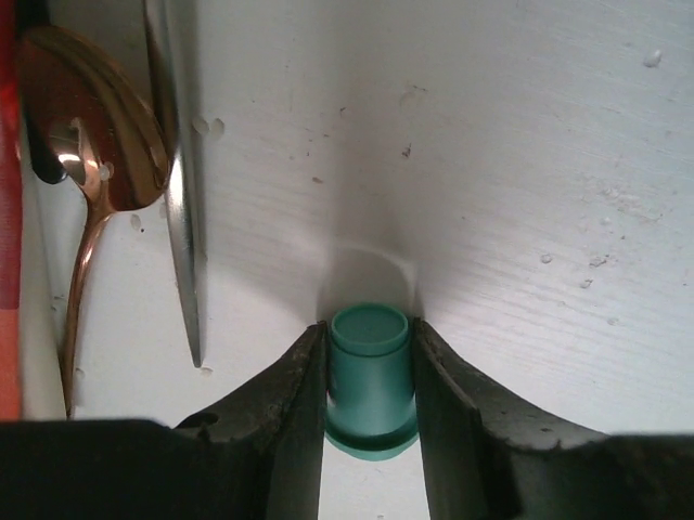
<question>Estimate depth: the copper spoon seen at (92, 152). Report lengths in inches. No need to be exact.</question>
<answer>roughly 4 in</answer>
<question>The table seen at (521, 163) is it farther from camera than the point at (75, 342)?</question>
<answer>no</answer>
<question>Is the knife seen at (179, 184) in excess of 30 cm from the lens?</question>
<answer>no</answer>
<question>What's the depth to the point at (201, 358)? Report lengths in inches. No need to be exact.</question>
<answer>roughly 7 in</answer>
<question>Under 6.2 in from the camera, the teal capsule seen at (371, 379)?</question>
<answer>yes</answer>
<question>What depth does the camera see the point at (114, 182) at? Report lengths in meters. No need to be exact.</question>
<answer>roughly 0.10 m</answer>
